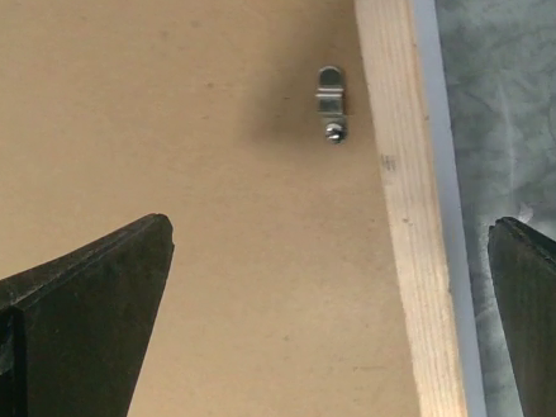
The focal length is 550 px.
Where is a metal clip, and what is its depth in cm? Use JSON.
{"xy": [331, 77], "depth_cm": 16.7}
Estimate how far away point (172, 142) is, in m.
0.194
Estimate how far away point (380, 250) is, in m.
0.170
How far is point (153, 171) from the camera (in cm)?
20.0
